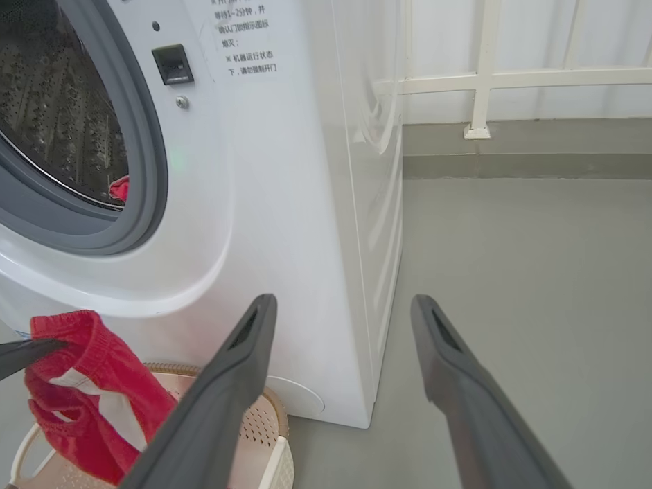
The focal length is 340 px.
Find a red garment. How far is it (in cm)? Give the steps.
Location: (94, 388)
Endpoints: (43, 431), (129, 349)
Size in pixels = √((129 − 43)² + (431 − 349)²) = 119 px
True size ≈ 9.0 cm
Distance from the camera = focal length × true size ÷ size in pixels = 340 × 9.0 ÷ 119 = 25.7 cm
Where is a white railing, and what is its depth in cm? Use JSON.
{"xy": [486, 80], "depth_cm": 84.8}
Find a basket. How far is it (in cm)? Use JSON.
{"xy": [254, 458], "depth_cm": 44.2}
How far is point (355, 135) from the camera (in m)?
0.259
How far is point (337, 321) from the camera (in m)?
0.303
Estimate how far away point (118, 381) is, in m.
0.266
